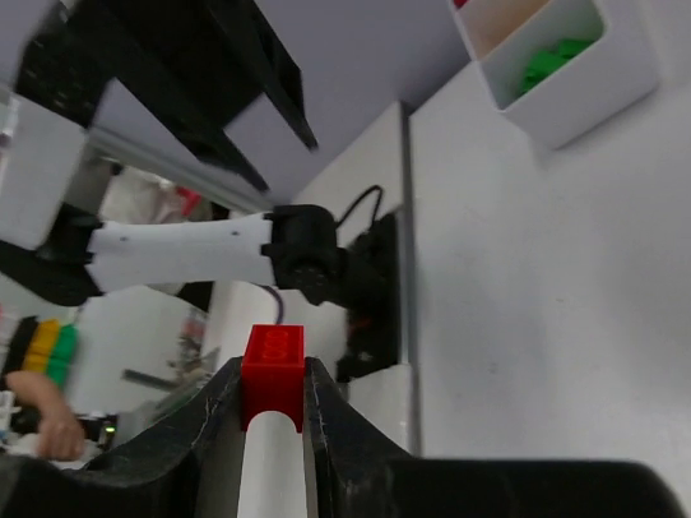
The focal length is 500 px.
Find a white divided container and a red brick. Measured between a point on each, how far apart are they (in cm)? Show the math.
White divided container: at (589, 105), depth ≈ 39.2 cm
Red brick: at (273, 364), depth ≈ 12.8 cm
Difference across the image ≈ 29.6 cm
Depth difference = 39.2 − 12.8 = 26.4 cm
Straight-line distance = √(difference across the image² + depth difference²) = √(29.6² + 26.4²) = 39.7 cm
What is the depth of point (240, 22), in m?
0.236
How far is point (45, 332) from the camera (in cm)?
213.4
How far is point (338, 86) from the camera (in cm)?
69.7
